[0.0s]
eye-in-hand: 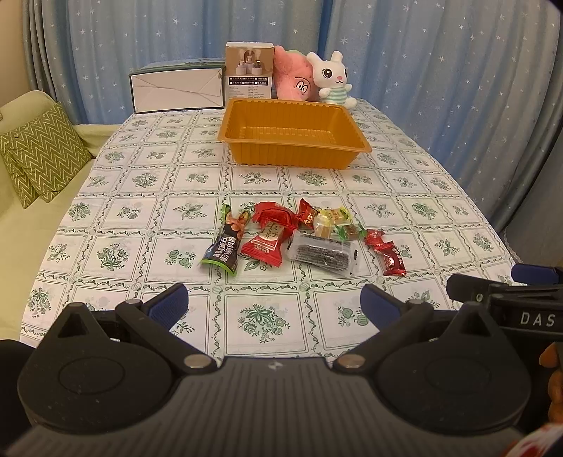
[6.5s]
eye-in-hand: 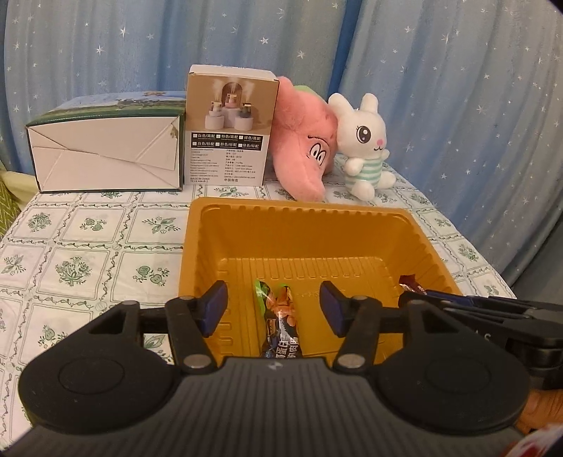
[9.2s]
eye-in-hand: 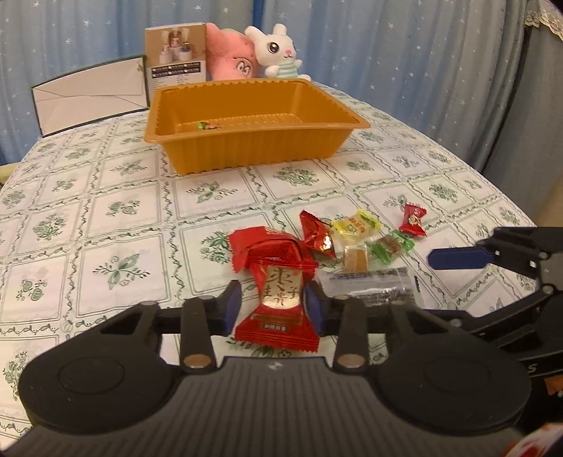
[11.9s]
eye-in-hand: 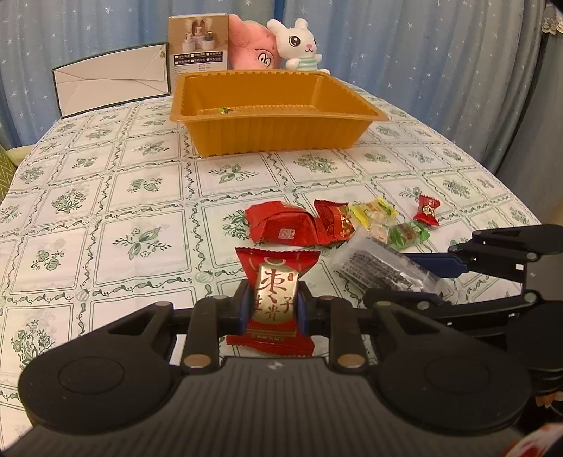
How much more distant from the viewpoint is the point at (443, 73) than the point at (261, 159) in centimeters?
49.0 centimetres.
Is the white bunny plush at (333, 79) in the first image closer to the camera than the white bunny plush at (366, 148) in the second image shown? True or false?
False.
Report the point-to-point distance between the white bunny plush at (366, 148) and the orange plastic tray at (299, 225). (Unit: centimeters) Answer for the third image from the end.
21.9 centimetres.
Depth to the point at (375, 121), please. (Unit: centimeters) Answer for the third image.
49.6 centimetres.
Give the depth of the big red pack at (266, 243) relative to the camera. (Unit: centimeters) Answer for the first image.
31.6 centimetres.
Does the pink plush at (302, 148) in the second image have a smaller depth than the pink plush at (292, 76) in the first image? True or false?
True.
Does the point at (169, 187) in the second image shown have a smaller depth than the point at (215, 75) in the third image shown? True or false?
True.
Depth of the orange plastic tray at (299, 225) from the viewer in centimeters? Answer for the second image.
29.4 centimetres.
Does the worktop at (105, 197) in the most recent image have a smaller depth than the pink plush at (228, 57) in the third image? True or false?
True.
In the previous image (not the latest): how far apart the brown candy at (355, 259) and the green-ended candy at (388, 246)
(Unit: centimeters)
3.9 centimetres.
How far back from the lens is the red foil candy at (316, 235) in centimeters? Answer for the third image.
21.7 centimetres.
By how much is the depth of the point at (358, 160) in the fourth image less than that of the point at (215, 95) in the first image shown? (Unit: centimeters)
32.5 centimetres.
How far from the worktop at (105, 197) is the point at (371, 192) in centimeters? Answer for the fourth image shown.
29.7 centimetres.
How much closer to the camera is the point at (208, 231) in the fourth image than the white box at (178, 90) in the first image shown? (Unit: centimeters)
40.9 centimetres.
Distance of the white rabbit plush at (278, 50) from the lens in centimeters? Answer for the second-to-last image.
51.1 centimetres.
